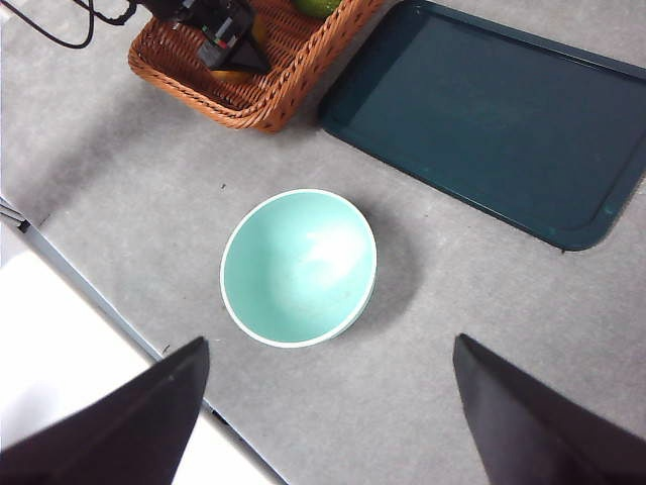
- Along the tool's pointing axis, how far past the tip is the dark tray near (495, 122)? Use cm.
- 28.8 cm
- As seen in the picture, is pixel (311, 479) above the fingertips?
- no
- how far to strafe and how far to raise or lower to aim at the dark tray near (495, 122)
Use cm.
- 13.7 cm to the right / 2.6 cm up
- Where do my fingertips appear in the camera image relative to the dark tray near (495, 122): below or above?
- below
